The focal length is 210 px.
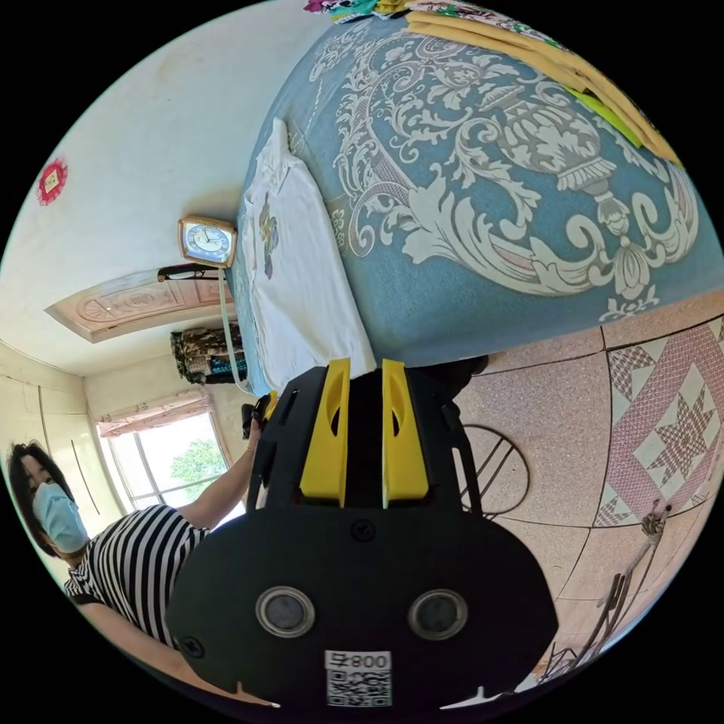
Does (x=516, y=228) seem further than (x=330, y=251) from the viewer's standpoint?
No

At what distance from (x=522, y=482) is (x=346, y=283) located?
944 mm

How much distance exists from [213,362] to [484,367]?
311.0cm

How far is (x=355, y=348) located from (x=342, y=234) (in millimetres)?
157

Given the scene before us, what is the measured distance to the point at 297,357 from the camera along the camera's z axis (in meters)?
0.451

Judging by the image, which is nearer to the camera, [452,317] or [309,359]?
[452,317]

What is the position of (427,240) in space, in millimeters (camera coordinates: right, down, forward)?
(56, -107, 155)

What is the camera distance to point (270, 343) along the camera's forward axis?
605 millimetres

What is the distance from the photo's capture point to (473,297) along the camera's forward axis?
0.471 ft

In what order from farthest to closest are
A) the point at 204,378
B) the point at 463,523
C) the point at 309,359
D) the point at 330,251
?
the point at 204,378
the point at 309,359
the point at 330,251
the point at 463,523

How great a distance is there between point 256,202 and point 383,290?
32.07 inches

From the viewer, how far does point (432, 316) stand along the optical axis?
18.2 cm

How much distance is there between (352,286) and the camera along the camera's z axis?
254 mm

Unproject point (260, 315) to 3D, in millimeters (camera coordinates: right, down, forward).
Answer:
(-337, -173, 652)

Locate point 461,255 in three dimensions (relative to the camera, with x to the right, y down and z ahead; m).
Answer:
(0.076, -0.083, 0.135)

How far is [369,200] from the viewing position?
198 millimetres

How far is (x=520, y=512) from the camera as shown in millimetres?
623

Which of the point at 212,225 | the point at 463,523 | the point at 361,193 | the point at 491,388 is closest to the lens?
the point at 463,523

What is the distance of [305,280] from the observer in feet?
1.165

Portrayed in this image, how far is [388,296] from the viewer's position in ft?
0.691

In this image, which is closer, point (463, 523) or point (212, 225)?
point (463, 523)

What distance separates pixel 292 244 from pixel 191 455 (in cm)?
414.3

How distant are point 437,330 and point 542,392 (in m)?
0.638
